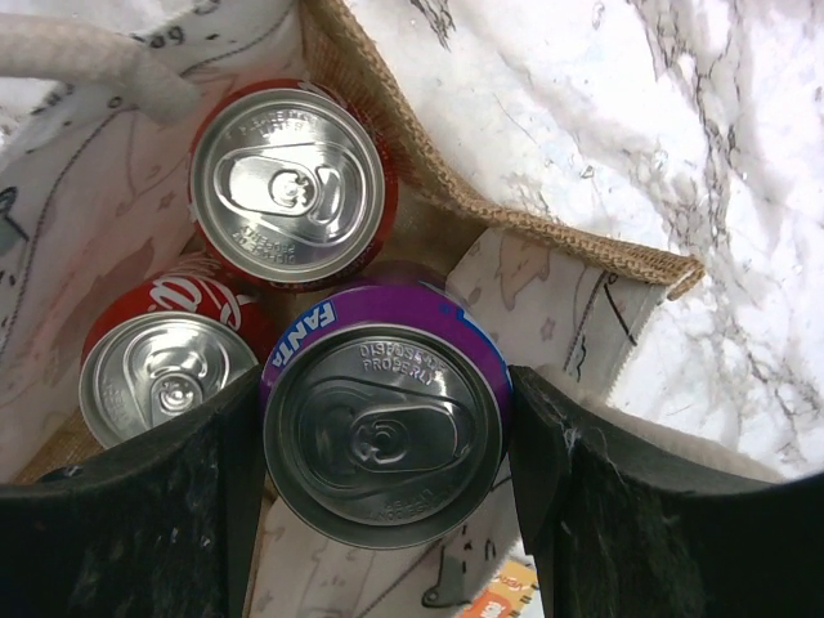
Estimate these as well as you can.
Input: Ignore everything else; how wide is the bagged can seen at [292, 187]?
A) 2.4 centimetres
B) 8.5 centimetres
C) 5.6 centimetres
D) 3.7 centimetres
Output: C
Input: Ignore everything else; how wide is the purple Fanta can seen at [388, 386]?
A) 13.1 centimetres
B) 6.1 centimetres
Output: B
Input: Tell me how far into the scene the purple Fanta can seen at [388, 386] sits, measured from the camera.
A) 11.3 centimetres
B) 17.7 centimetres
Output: A
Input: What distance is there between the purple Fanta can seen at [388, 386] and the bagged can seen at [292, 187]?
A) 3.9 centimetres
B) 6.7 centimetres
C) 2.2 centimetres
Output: B
